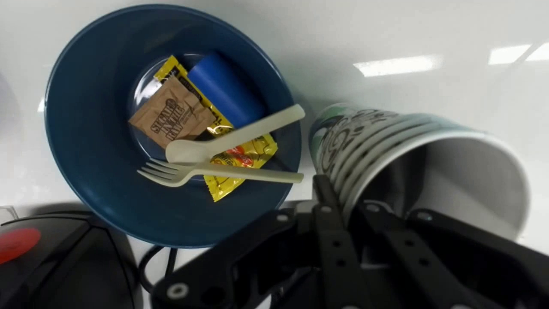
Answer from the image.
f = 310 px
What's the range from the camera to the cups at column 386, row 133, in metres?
about 0.14 m
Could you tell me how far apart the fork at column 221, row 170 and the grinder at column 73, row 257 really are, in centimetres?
about 14 cm
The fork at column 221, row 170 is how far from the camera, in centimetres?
about 24 cm
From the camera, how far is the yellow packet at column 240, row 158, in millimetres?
about 267 mm
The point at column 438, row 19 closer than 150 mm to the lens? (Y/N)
N
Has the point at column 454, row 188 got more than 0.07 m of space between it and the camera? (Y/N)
Y
